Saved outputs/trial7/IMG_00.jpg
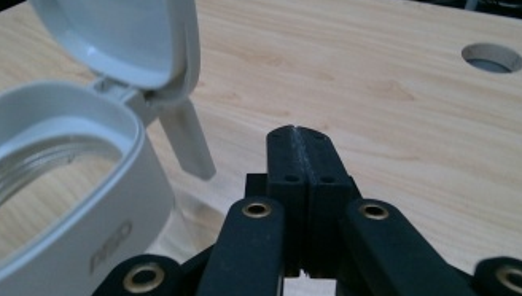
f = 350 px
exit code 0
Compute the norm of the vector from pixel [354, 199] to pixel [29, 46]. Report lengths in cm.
42.4 centimetres.
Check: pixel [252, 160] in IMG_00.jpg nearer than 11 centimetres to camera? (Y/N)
N.
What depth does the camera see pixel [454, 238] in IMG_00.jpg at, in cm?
19.0 centimetres.
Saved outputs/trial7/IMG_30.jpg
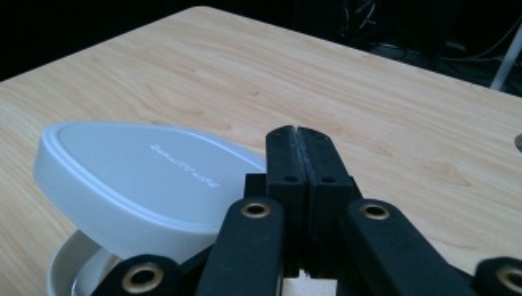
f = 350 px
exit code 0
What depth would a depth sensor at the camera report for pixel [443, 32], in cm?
134.6 centimetres.
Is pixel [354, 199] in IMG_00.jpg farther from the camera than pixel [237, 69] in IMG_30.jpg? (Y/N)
N.
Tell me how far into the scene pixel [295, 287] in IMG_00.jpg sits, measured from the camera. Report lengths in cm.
17.7 centimetres.
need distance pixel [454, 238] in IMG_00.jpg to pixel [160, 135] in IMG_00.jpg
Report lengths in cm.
20.8 centimetres.
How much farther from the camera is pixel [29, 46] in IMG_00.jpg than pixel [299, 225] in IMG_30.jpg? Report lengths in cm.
29.6 centimetres.
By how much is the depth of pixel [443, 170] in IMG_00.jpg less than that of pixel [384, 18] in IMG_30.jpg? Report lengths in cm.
149.6 centimetres.
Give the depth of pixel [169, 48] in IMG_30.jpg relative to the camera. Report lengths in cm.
49.2 centimetres.
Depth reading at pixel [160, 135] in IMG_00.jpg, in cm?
26.5 centimetres.
